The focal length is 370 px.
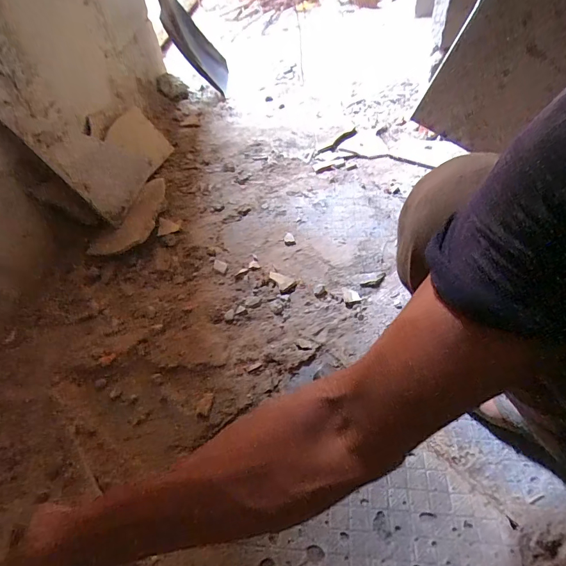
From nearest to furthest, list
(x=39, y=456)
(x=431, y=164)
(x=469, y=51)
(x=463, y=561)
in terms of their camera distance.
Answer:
(x=463, y=561) < (x=39, y=456) < (x=469, y=51) < (x=431, y=164)

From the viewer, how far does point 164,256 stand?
32.00 inches

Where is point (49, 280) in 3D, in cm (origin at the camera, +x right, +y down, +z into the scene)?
(-48.6, -0.5, 77.6)

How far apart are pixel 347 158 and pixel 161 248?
0.52 metres

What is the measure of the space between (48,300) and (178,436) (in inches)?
16.16

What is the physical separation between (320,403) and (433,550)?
328 mm

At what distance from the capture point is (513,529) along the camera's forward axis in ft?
1.52

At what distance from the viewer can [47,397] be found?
0.62m

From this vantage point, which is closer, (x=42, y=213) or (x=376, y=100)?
(x=42, y=213)

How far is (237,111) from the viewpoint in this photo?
1.19 m

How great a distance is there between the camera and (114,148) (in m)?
0.91

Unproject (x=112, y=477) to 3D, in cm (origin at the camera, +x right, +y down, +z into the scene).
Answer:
(-25.0, 28.5, 54.7)

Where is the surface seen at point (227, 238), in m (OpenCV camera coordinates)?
(-0.124, -0.099, 0.832)

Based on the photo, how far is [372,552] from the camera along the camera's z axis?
46.5 centimetres

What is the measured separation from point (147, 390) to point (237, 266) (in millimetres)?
291

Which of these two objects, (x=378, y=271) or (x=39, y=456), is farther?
(x=378, y=271)

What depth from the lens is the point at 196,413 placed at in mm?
598

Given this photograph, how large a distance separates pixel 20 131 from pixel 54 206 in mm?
151

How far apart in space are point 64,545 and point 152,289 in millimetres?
435

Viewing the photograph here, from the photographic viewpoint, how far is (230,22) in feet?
5.34

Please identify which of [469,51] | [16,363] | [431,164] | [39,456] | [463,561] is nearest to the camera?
[463,561]

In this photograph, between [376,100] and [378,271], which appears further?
[376,100]

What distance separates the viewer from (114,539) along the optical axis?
493 mm
